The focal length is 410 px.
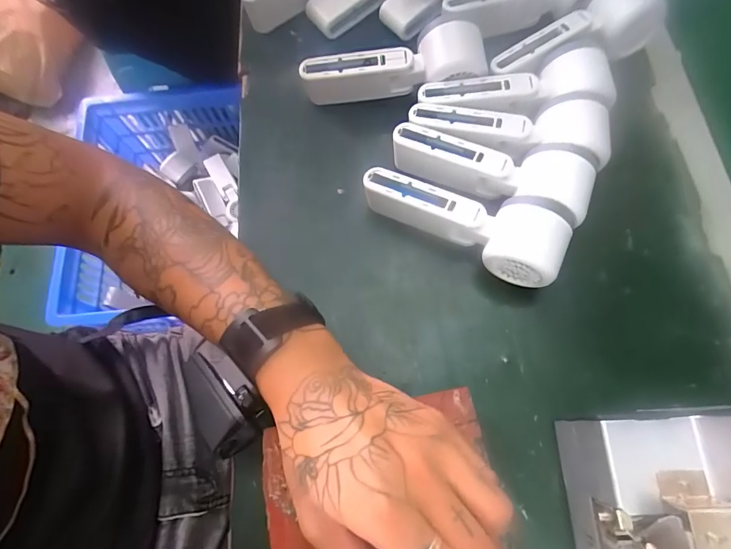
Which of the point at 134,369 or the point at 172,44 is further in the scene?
the point at 172,44

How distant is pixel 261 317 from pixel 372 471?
0.117 m

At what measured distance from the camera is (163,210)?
11.95 inches

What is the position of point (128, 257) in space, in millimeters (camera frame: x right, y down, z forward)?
(-167, -12, 296)

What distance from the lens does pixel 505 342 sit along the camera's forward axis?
0.321 m

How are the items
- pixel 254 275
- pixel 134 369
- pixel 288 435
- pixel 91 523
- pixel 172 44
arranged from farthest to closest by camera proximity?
pixel 172 44, pixel 134 369, pixel 91 523, pixel 254 275, pixel 288 435

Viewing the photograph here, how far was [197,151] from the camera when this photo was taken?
90.0 cm

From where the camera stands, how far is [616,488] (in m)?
0.213

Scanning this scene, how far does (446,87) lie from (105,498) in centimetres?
44.4

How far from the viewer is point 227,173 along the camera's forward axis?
84.6 centimetres

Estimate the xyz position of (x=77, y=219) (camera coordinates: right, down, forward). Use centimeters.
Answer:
(-20.3, -3.9, 29.8)

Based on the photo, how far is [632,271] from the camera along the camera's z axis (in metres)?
0.330

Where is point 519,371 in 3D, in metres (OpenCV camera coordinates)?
(0.122, 0.077, 0.314)

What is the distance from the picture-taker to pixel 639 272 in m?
0.328

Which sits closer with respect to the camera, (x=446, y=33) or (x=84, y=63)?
(x=446, y=33)

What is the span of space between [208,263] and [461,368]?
20.5cm

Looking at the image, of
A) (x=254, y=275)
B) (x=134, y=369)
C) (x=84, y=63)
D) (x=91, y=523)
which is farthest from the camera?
(x=84, y=63)

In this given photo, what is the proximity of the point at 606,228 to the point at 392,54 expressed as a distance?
0.784ft

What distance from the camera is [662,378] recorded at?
0.962ft

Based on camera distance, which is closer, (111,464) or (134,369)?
(111,464)

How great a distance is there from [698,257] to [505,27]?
0.889ft

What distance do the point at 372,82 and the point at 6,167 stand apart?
27.2 cm

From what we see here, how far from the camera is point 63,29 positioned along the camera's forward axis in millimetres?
1284
